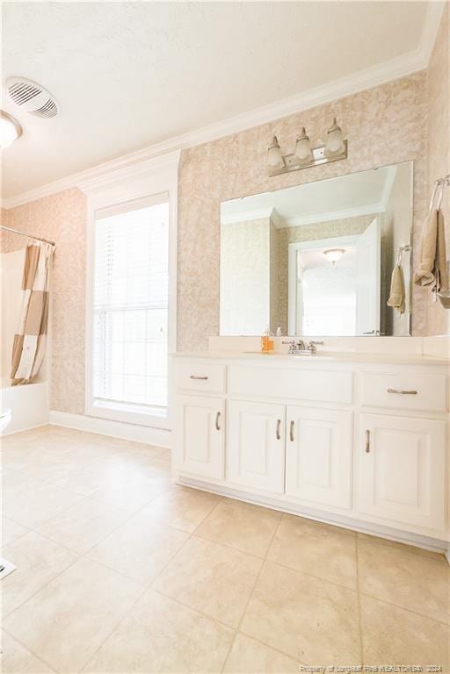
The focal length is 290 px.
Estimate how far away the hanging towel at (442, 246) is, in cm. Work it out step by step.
Endpoints: (438, 210), (443, 293)
Real size ≈ 38.3 cm
Apparent size = sqrt((443 - 438)^2 + (293 - 210)^2) = 83 px
Distance from the camera = focal length * real size / apparent size = 290 * 38.3 / 83 = 133.8 cm
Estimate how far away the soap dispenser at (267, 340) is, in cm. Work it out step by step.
Endpoints: (267, 327), (267, 353)
Real size ≈ 18.4 cm
Apparent size = 353 - 327 = 26 px
Distance from the camera = focal length * real size / apparent size = 290 * 18.4 / 26 = 205.2 cm
